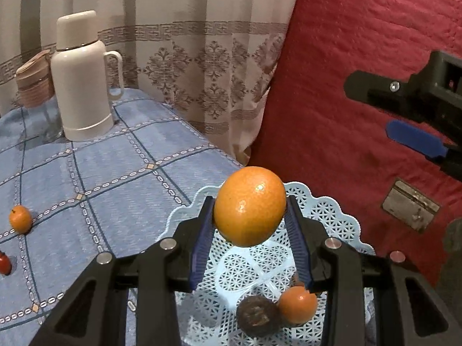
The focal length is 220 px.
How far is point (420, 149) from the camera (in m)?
0.140
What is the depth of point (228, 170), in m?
0.352
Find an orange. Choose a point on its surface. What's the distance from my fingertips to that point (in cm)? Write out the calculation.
Where the fingertips would meet: at (249, 202), depth ≈ 13.1 cm
Orange: at (249, 207), depth ≈ 10.1 cm
Ahead = object depth - fingertip depth = 10.1 - 13.1 = -3.0 cm
Right of the fingertips ≈ 0.0 cm
Down from the fingertips ≈ -0.6 cm
Distance = sqrt(ahead^2 + right^2 + down^2) = sqrt((-3.0)^2 + 0.0^2 + (-0.6)^2) = 3.1 cm
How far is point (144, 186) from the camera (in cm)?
29.2
